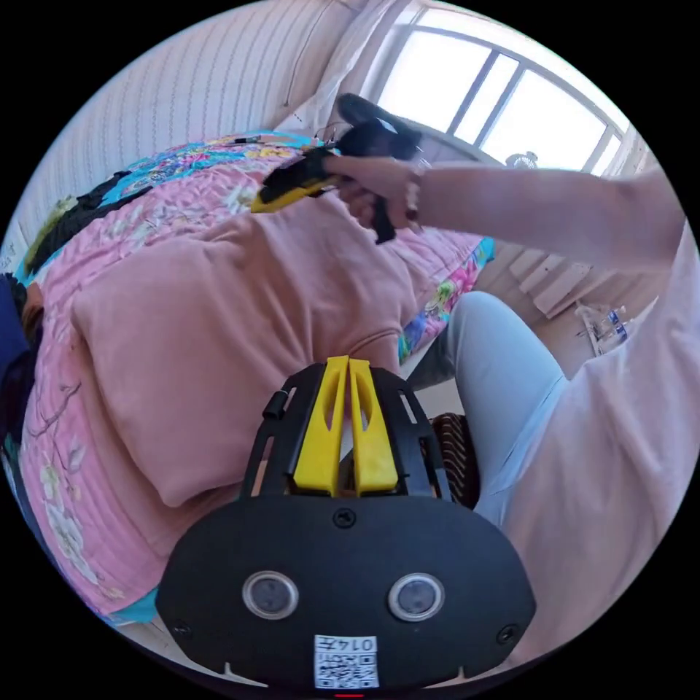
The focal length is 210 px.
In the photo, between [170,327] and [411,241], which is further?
[411,241]

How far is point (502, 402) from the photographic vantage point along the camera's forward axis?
0.821ft

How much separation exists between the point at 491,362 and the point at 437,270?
0.738 feet

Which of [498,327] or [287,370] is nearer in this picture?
[287,370]

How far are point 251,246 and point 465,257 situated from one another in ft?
1.80

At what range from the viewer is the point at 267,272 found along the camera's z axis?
0.713ft

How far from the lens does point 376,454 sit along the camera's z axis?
0.07m

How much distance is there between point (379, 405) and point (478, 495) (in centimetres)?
30.2

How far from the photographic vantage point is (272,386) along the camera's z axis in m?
0.18

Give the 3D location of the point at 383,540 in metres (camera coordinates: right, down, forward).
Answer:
(0.008, 0.047, 0.040)

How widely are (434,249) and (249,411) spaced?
1.626ft

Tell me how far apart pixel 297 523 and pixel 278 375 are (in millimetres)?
159

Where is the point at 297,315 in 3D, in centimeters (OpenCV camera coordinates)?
(-5.7, -4.5, 21.2)

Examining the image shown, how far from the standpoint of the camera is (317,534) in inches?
1.62

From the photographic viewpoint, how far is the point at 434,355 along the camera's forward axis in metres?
0.45

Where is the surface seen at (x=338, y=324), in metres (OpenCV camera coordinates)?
(-0.014, -0.036, 0.225)

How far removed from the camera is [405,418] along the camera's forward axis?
8.3cm

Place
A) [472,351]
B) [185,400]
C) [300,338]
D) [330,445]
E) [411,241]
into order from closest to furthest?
1. [330,445]
2. [185,400]
3. [300,338]
4. [472,351]
5. [411,241]

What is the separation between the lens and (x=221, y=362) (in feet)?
0.56

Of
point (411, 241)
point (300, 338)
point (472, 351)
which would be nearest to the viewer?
point (300, 338)

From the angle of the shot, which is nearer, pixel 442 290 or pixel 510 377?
pixel 510 377

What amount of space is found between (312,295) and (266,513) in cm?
21.6

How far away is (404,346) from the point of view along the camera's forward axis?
29.1cm
